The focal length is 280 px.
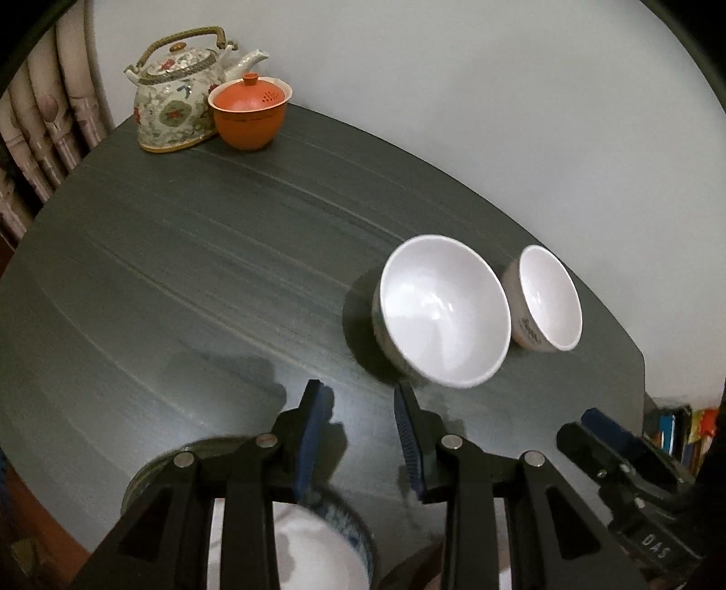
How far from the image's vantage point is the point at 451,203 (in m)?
0.314

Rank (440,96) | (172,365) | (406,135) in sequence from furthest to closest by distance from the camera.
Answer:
(406,135) → (440,96) → (172,365)

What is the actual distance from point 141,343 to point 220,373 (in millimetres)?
76

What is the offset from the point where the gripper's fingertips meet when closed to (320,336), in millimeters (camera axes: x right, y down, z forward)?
(-29, -14, 91)

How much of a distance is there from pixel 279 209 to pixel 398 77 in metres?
0.213

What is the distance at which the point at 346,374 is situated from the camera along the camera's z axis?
218 millimetres

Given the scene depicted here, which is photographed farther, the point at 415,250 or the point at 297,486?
the point at 415,250

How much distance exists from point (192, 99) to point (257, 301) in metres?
0.238

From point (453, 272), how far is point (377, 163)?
6.84 inches

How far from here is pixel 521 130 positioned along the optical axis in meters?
0.232

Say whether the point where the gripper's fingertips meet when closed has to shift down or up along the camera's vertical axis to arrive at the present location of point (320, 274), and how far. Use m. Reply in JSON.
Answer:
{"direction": "up", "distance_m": 0.065}

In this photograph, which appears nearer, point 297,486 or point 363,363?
point 297,486

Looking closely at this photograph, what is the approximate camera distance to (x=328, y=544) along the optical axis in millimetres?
137

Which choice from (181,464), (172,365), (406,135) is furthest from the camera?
(406,135)

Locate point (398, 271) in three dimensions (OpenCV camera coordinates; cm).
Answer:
(3.1, -2.9, 20.9)

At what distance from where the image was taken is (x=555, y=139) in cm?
21.7

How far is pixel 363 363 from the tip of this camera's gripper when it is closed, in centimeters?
9.4

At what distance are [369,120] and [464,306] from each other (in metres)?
0.268

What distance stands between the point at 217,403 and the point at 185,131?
0.289 m

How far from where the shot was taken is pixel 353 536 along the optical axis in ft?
0.459

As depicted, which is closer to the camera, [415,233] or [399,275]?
[399,275]

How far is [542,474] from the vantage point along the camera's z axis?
5.6 centimetres

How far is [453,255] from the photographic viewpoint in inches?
8.42

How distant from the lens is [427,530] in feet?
0.616

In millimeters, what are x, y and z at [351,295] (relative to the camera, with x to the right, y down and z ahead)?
(-5, -13, 240)

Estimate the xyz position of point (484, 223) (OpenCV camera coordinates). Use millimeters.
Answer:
(163, -111, 320)

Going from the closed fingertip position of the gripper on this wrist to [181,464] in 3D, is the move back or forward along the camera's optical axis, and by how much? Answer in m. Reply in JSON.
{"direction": "back", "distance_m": 0.070}
